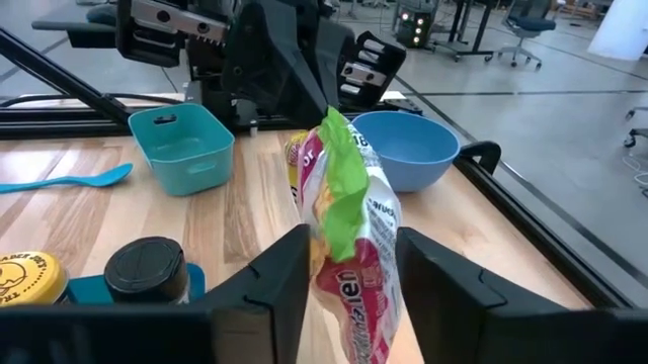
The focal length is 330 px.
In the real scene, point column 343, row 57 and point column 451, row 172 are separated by 0.36 m, point to point.
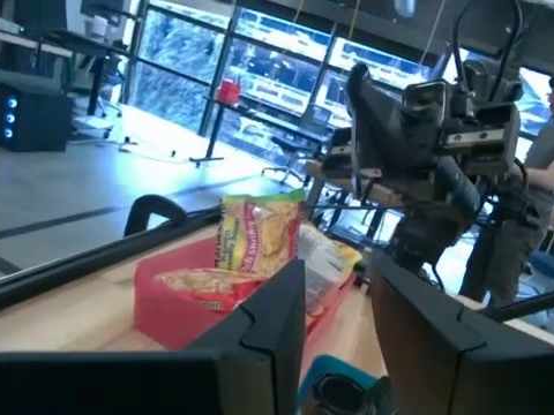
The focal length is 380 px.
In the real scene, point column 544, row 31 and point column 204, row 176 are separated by 3.77 m, point to point.
